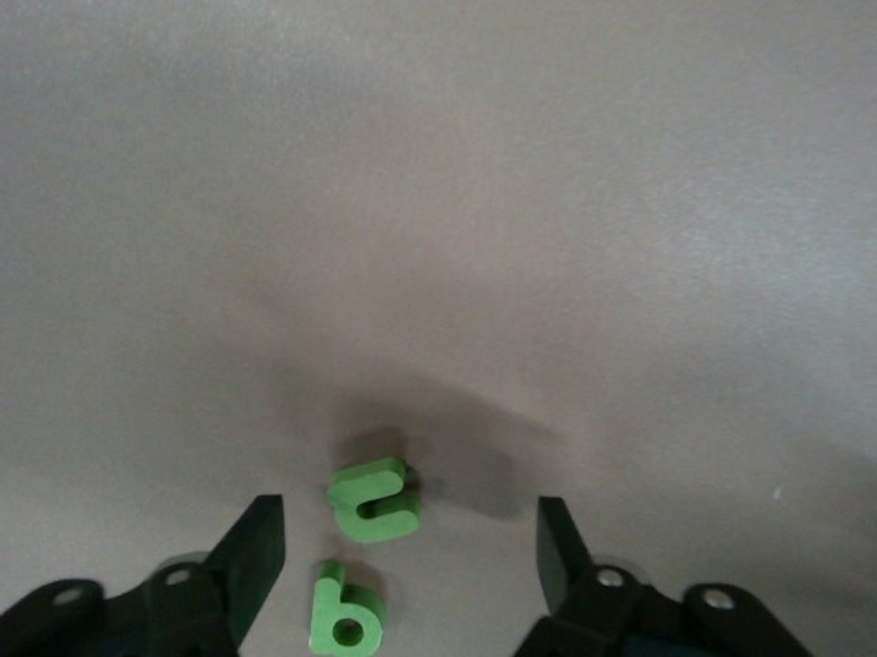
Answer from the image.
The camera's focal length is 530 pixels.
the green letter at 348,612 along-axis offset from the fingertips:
0.5 cm.
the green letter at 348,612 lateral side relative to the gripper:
Left.
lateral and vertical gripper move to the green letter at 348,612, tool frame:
Left by 2.0 cm and down by 2.9 cm.
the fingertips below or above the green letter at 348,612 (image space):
Above.
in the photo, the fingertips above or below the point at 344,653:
Above.
